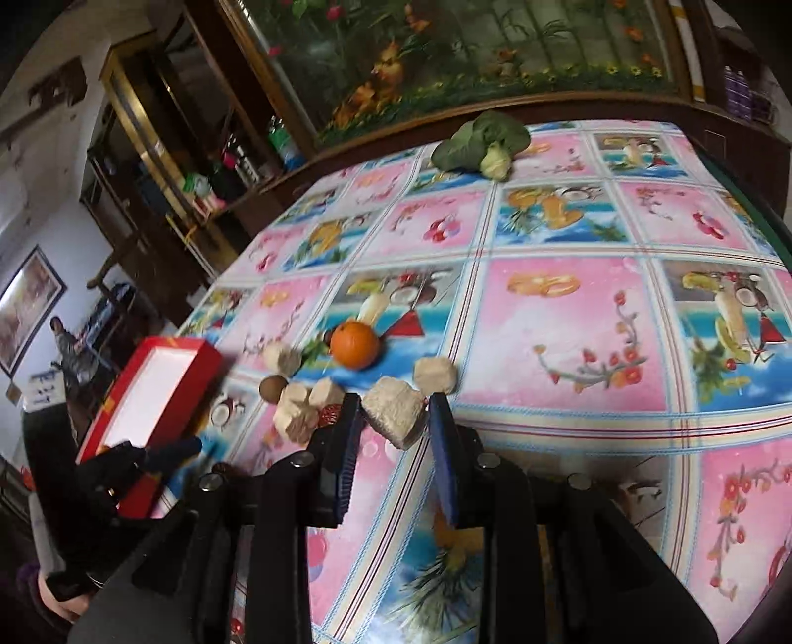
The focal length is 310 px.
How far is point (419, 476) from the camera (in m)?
0.144
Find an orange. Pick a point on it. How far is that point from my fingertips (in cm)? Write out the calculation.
Where the fingertips would meet: pixel (395, 410), depth ≈ 12.9 cm
Orange: pixel (353, 343), depth ≈ 19.7 cm
Ahead = object depth - fingertip depth = 19.7 - 12.9 = 6.8 cm
Right of the fingertips ≈ -2.7 cm
Down from the fingertips ≈ -2.6 cm
Straight-line distance = √(ahead² + right² + down²) = √(6.8² + (-2.7)² + (-2.6)²) = 7.8 cm
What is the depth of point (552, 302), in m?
0.185
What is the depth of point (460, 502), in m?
0.065
